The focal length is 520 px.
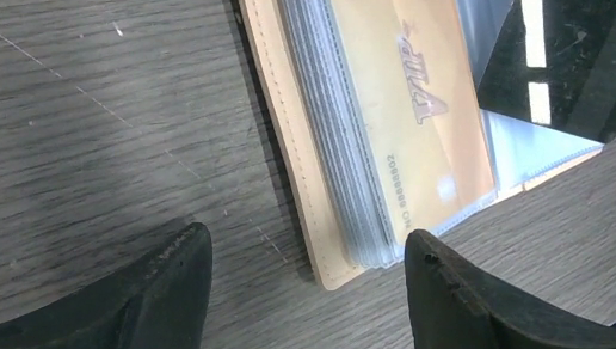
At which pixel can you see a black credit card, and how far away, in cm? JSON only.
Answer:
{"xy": [574, 20], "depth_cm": 17.2}

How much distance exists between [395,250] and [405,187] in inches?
0.80

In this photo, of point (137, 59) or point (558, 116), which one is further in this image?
point (558, 116)

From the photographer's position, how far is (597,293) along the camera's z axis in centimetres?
24.3

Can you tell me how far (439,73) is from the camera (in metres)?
0.17

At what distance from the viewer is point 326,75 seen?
153 mm

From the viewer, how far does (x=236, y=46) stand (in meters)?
0.15

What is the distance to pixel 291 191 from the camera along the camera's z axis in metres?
0.17

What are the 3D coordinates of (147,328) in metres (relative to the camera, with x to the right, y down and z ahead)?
(-0.028, 0.027, 0.092)

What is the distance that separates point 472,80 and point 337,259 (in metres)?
0.08

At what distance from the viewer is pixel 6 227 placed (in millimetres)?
129

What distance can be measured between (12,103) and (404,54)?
0.11 m

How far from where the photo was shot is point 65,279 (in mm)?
136

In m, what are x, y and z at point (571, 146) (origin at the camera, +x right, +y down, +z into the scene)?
(0.112, -0.012, 0.218)

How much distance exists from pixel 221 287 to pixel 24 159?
0.211 feet

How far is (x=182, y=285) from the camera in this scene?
4.52 inches

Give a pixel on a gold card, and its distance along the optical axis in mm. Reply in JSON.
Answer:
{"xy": [413, 91], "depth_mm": 166}

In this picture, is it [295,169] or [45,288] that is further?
[295,169]

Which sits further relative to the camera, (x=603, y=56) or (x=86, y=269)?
(x=603, y=56)
